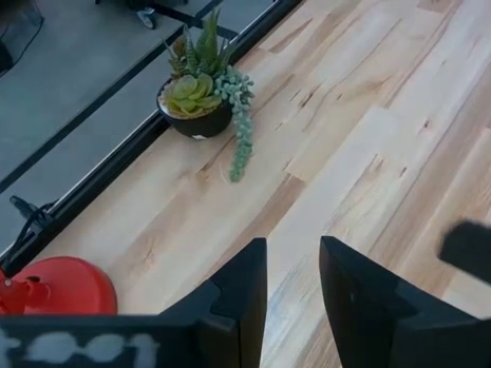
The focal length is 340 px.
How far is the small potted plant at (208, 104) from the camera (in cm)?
44.5
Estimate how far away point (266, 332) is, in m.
0.330
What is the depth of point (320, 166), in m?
0.417
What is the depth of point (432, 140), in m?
0.408
